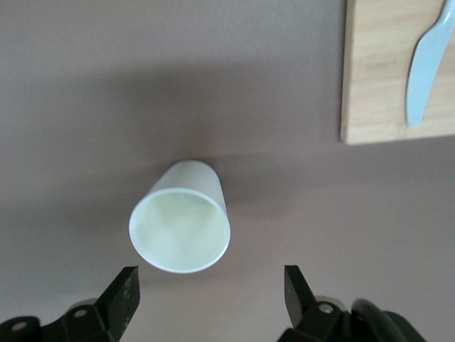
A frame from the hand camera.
the white cup ahead of fingertips along the gripper's axis: 10 centimeters
the white cup offset from gripper (L/R): left 4 centimeters
